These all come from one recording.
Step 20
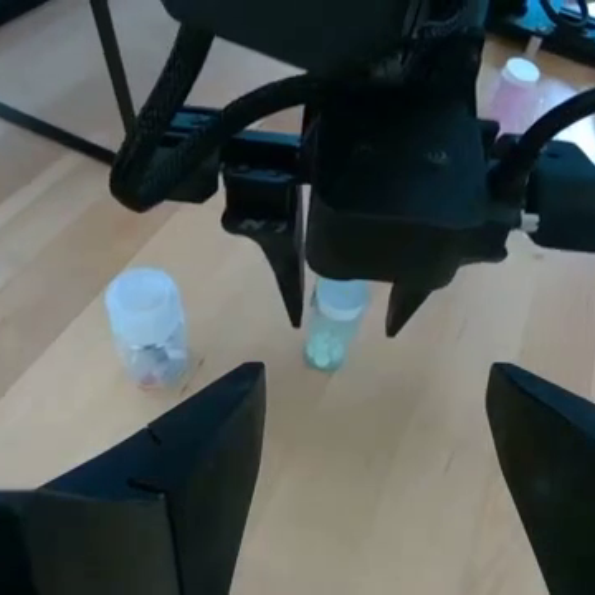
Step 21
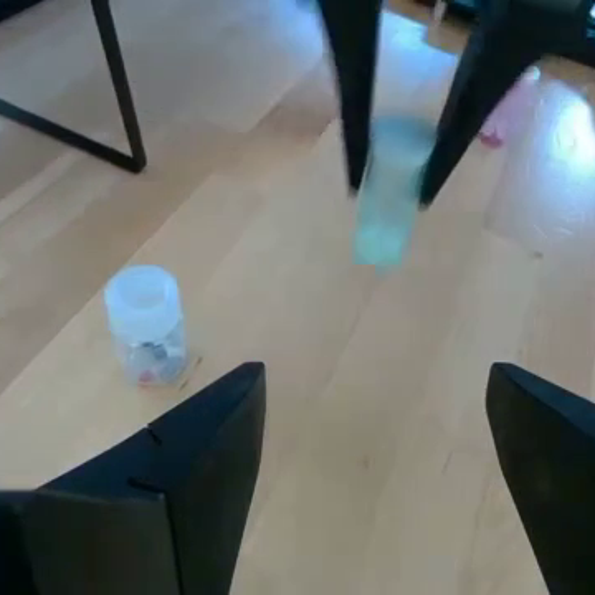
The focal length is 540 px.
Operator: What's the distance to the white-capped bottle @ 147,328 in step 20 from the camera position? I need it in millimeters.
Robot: I'd say 237 mm.
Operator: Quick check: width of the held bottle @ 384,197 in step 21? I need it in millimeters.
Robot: roughly 23 mm
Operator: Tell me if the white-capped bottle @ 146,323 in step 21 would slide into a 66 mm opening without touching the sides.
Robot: yes
